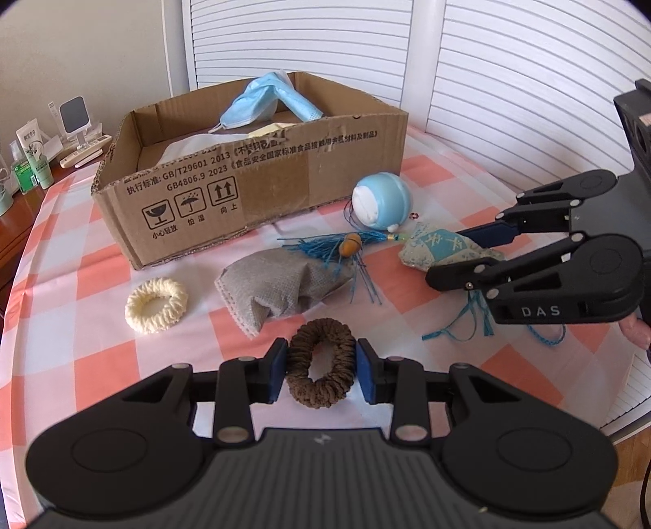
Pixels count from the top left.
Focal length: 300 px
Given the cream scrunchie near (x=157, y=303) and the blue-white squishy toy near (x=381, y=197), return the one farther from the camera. The blue-white squishy toy
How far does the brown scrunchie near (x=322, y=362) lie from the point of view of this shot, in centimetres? 15.6 centimetres
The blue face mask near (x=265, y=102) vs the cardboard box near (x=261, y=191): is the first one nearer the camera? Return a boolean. False
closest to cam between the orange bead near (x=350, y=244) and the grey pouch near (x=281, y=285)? The grey pouch
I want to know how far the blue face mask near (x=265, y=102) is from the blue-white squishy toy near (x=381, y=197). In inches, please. 8.3 inches
